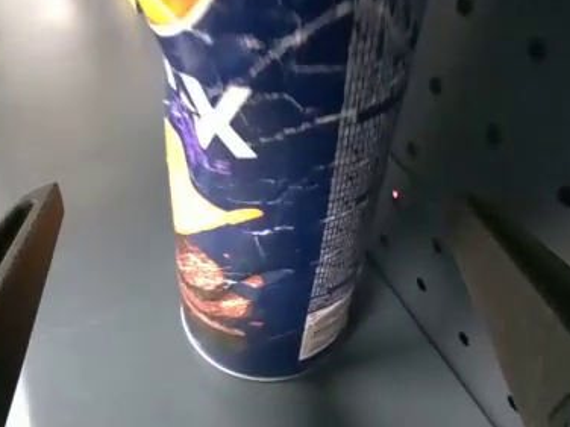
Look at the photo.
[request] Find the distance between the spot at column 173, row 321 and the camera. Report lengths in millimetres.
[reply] 197 mm
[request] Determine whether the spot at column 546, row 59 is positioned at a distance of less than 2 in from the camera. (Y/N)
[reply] N
